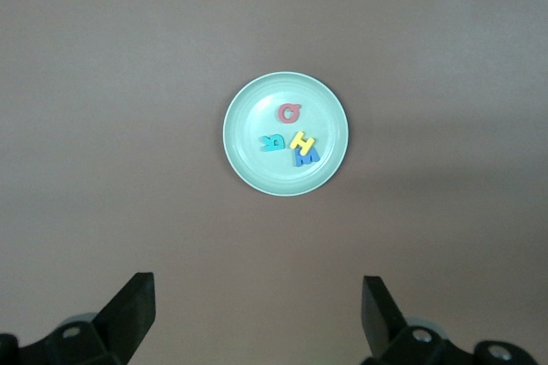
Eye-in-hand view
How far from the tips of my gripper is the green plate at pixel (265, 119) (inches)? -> 17.1 inches.
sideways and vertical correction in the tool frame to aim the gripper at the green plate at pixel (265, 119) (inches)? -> Left by 0.7 inches and up by 3.6 inches.
